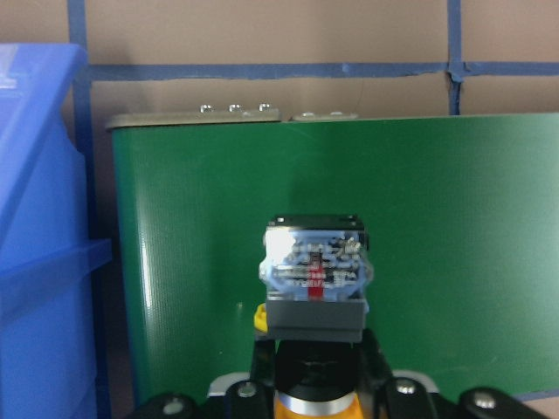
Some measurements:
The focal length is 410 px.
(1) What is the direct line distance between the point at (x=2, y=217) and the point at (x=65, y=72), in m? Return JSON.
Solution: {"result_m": 0.088}
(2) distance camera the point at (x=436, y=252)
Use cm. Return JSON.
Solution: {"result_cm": 22.1}
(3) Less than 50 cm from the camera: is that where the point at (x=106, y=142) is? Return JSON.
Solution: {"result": true}
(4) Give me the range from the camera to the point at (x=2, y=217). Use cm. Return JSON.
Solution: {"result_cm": 13.1}
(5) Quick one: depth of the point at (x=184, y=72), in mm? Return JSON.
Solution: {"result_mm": 261}
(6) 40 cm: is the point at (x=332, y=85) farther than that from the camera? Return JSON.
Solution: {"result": false}
